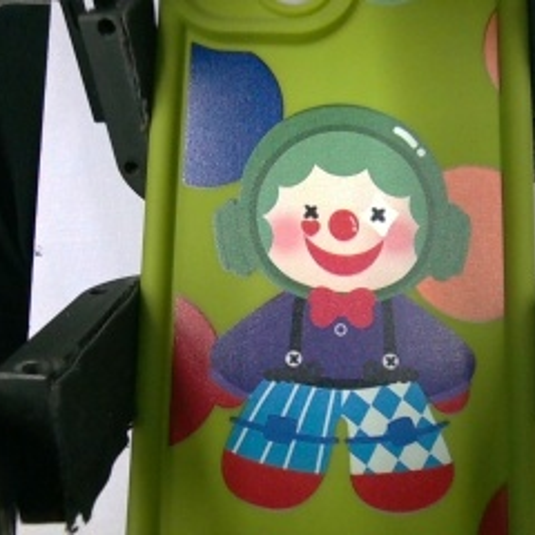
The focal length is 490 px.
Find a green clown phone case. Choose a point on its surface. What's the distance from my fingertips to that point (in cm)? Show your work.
Where the fingertips would meet: pixel (323, 295), depth: about 11.2 cm
Green clown phone case: pixel (339, 388), depth: about 7.8 cm
Ahead = object depth - fingertip depth = 7.8 - 11.2 = -3.4 cm
Right of the fingertips: about 0.0 cm
Down from the fingertips: about 1.3 cm
Straight-line distance = sqrt(ahead^2 + right^2 + down^2) = sqrt((-3.4)^2 + 0.0^2 + 1.3^2) = 3.6 cm
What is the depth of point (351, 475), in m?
0.076
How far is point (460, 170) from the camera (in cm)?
8.4
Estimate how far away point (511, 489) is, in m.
0.076
